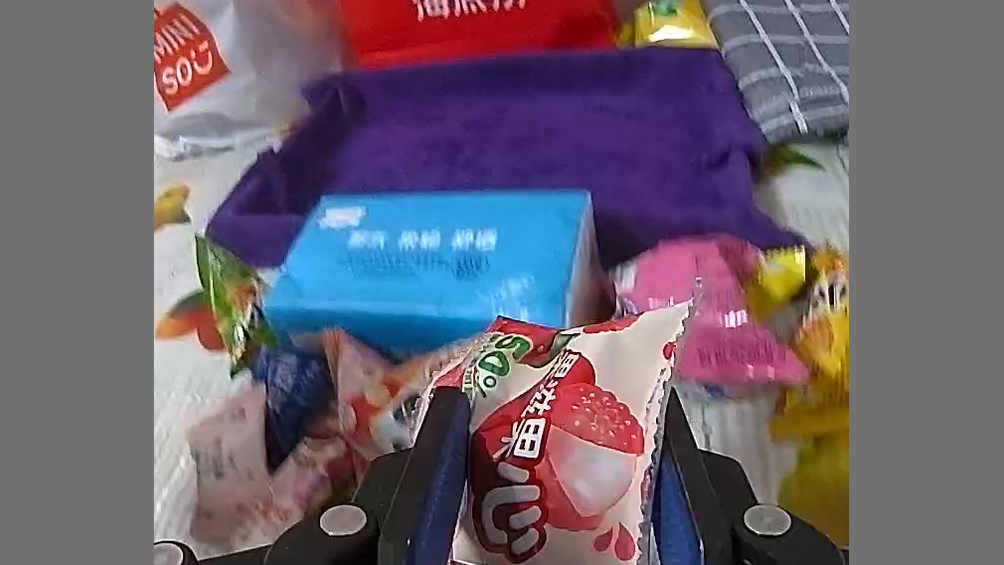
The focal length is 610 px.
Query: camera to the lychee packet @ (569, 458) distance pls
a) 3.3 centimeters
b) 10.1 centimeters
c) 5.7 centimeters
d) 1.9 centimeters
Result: b
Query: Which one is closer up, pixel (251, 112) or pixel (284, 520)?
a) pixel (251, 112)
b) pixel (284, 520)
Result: b
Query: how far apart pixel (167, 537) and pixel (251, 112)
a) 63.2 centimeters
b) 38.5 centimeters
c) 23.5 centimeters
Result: b
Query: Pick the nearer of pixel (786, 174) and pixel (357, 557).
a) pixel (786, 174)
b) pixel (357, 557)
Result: b
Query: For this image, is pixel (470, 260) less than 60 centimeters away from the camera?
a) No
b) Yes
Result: b
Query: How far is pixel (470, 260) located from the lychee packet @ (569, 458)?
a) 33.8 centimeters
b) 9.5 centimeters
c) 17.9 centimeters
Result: c
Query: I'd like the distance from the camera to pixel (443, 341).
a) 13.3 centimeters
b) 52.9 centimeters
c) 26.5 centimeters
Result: c
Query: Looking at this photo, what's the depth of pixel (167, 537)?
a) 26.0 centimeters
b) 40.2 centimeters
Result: a
